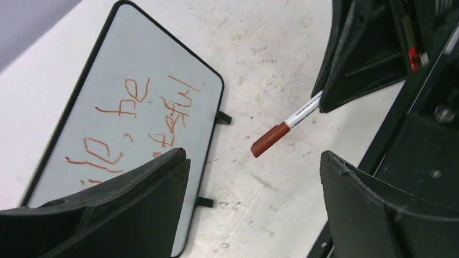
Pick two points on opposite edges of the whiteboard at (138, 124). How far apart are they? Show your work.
Physical size ≈ 20.4 cm
Edges: (69, 100), (208, 149)
Size in pixels = √((208 - 69)² + (149 - 100)²) = 147 px
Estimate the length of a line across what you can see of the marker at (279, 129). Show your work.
Physical size ≈ 8.1 cm
Edges: (252, 152), (320, 97)
Size in pixels = √((320 - 252)² + (152 - 97)²) = 87 px
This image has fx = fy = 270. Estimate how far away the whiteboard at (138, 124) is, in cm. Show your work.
Depth = focal length · physical size / size in pixels = 270 · 20.4 / 147 = 37.5 cm
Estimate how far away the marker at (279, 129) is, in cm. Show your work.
Depth = focal length · physical size / size in pixels = 270 · 8.1 / 87 = 25.1 cm
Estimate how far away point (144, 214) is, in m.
0.095
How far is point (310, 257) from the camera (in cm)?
39.0
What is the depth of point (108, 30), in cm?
30.8
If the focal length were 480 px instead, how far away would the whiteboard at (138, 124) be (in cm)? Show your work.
Depth = focal length · physical size / size in pixels = 480 · 20.4 / 147 = 66.6 cm
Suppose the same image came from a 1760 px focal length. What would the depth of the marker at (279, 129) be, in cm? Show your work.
Depth = focal length · physical size / size in pixels = 1760 · 8.1 / 87 = 163.9 cm
